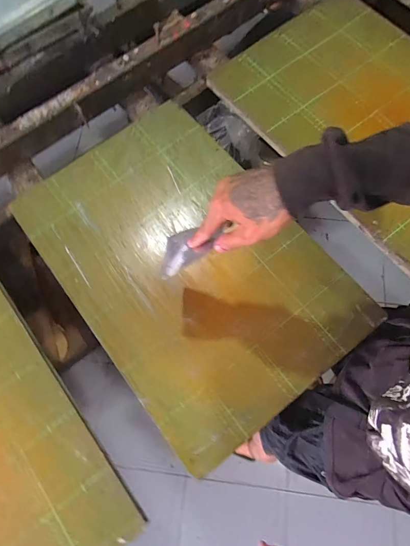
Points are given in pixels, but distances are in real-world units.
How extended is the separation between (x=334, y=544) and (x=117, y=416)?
0.915m

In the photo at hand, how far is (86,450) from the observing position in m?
0.475

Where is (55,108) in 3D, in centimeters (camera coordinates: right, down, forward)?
(-28.7, -31.4, 63.7)

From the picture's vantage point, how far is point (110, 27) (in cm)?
77.0

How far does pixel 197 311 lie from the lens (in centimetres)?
54.5

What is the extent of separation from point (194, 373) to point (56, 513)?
0.279 m

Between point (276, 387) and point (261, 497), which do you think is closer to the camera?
point (276, 387)

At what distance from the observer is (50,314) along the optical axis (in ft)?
3.663

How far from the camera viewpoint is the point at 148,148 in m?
0.650

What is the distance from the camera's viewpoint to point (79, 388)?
121.0 cm

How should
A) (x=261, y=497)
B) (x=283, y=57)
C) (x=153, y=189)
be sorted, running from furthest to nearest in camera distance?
(x=261, y=497) → (x=283, y=57) → (x=153, y=189)

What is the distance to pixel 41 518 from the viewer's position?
444 mm

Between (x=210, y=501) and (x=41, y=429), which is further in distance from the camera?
(x=210, y=501)

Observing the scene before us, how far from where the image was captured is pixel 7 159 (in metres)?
0.636

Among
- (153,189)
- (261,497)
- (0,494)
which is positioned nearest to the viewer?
(0,494)

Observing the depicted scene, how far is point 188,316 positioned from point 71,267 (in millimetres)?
228

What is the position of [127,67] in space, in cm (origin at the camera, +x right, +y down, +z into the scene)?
(-15.4, -40.2, 65.9)

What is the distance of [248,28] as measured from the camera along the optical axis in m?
0.814

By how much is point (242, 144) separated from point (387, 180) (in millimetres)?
762

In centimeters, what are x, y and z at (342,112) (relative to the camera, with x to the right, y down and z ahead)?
(27.5, -32.0, 67.2)

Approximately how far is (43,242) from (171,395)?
35.5cm

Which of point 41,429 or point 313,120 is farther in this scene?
point 313,120

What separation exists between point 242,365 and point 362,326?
204 millimetres
